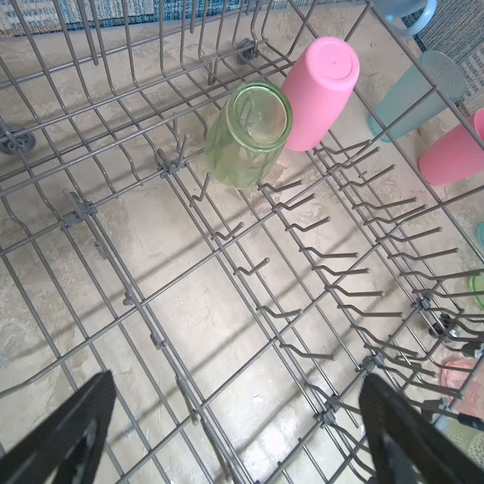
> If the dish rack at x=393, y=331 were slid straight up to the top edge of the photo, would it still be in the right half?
yes
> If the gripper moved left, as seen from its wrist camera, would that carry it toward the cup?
no
